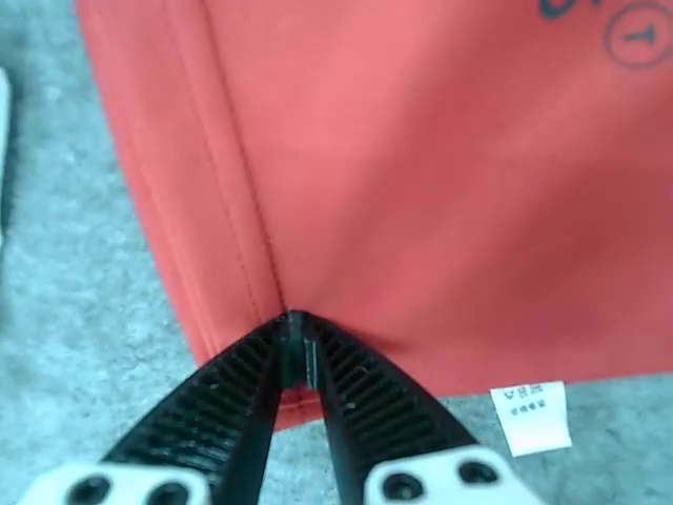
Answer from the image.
(1) Camera-to-spot at pixel (496,57) range? No need to be exact.
Solution: approximately 93 millimeters
(2) So how far away from us is the spot at pixel (360,208) in this picture? No need to be exact.
Solution: approximately 107 millimeters
(3) Is the spot at pixel (327,447) farther from the camera than the spot at pixel (332,355), or is it the other way around?
Solution: the spot at pixel (327,447)
